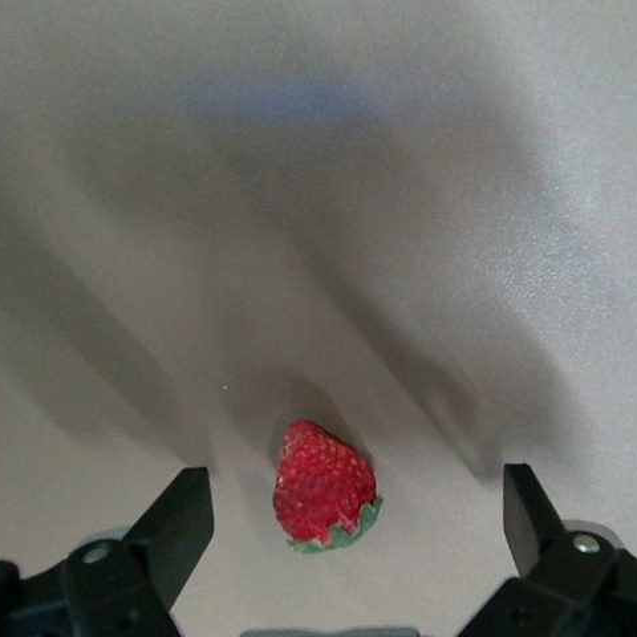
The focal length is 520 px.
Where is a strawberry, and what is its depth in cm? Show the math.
Position in the image: (328, 500)
Endpoints: (327, 433), (327, 548)
Span in the image = 548 - 433 = 115 px
Actual span ~ 2.9 cm
Depth = focal length * actual span / span in the image = 520 * 2.9 / 115 = 13.1 cm
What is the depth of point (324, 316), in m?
0.144
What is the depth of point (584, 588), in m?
0.091
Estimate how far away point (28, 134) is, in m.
0.136
